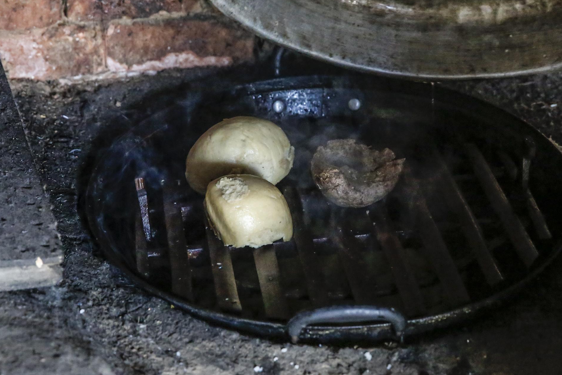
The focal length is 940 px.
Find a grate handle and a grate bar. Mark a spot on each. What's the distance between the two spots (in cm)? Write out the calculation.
Grate handle: at (347, 318), depth ≈ 85.1 cm
Grate bar: at (468, 224), depth ≈ 98.4 cm
Gap in the image plane ≈ 15.4 cm
Depth gap = 98.4 - 85.1 = 13.3 cm
Straight-line distance = sqrt(gap in the image plane^2 + depth gap^2) = sqrt(15.4^2 + 13.3^2) = 20.3 cm
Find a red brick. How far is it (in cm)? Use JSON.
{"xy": [175, 45], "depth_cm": 111.7}
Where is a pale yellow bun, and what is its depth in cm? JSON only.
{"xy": [239, 151], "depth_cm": 96.4}
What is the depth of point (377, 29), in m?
0.931
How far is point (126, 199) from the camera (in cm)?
99.5
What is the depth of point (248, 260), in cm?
96.2
